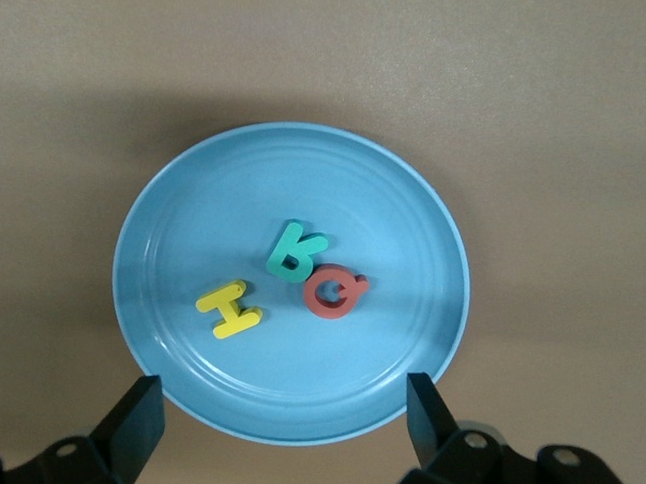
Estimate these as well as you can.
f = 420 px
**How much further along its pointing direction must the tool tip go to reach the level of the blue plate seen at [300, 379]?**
9.7 centimeters

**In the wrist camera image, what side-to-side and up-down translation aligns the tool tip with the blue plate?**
right 0.4 centimeters; down 4.9 centimeters

